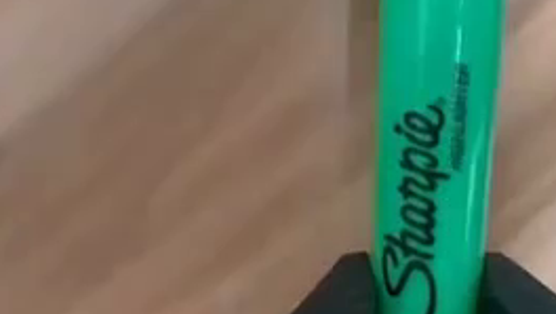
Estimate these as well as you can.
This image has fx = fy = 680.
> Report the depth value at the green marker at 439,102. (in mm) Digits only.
82
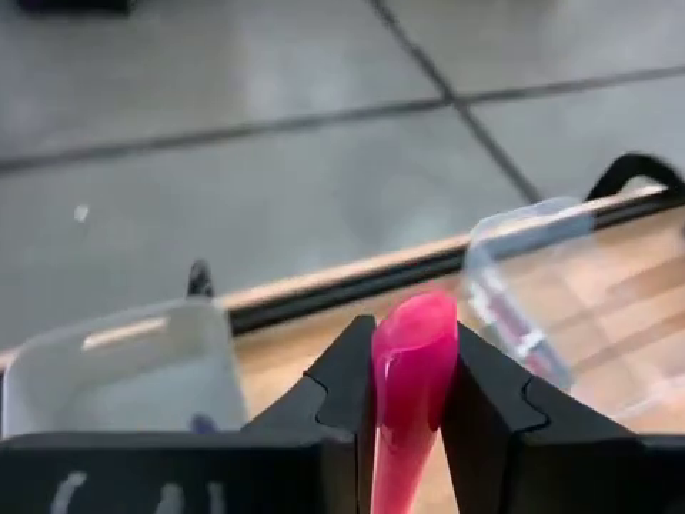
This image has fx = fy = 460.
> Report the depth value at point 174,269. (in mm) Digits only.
1493
